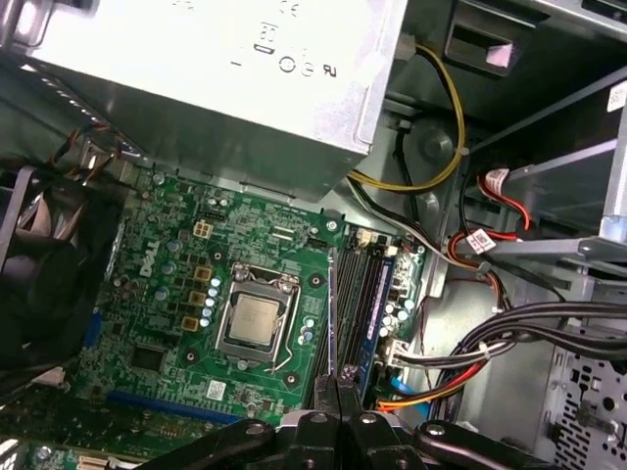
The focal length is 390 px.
what depth is pixel (x=435, y=181) at
(1) 27 centimeters
(2) 41 centimeters
(3) 62 centimeters
(4) 18 centimeters
(1) 27 centimeters
Need depth of pixel (x=580, y=141) from the camera.
(1) 20 centimeters
(2) 40 centimeters
(1) 20 centimeters
What's the length of the vector from pixel (x=148, y=206) to pixel (x=569, y=180)?
(1) 28 centimeters
(2) 46 centimeters
(1) 28 centimeters
how far away is pixel (x=435, y=181) from pixel (x=510, y=94)
(1) 3 centimeters
(2) 4 centimeters
(3) 7 centimeters
(4) 11 centimeters
(3) 7 centimeters
Please tell me the depth of pixel (x=240, y=347) as seen from the camera.
(1) 6 centimeters
(2) 10 centimeters
(3) 17 centimeters
(4) 28 centimeters
(4) 28 centimeters
50 centimeters: is pixel (x=148, y=206) farther than that from the camera?
(1) Yes
(2) No
(2) No
